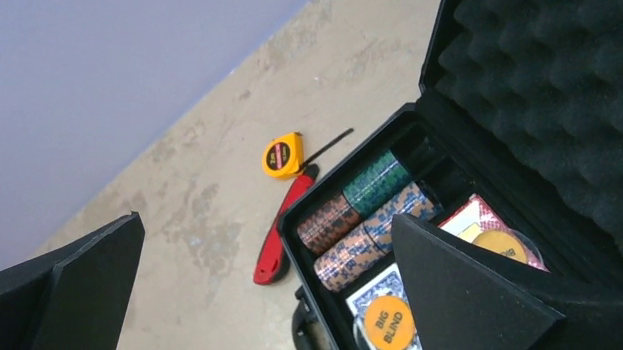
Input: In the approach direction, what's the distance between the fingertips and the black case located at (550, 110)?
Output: The black case located at (550, 110): 15.9cm.
